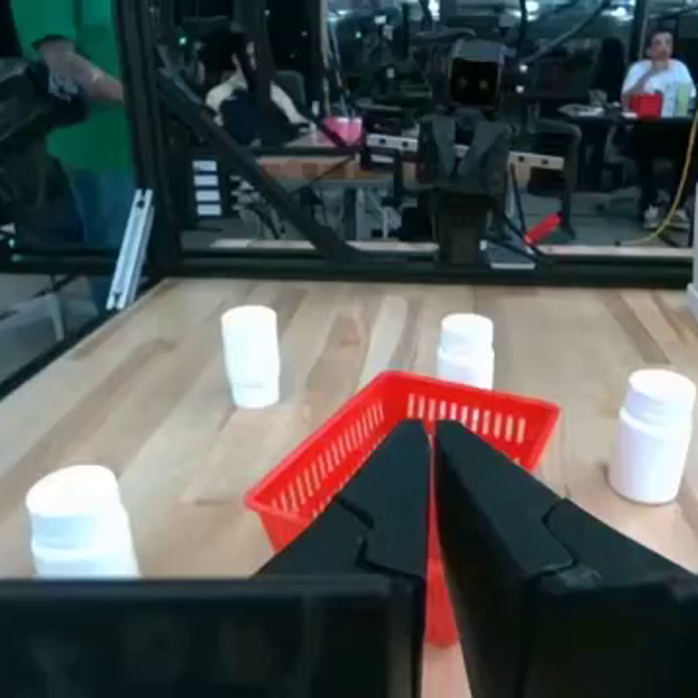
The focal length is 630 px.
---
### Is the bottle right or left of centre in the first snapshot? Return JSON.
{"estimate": "left"}

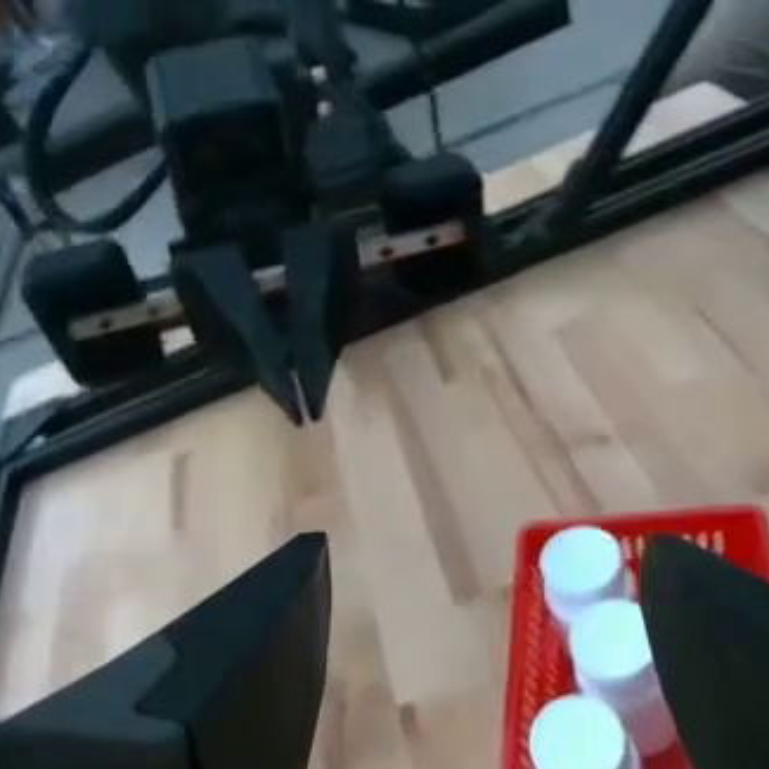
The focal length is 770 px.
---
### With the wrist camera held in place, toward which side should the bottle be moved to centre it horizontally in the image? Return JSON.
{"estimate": "left"}

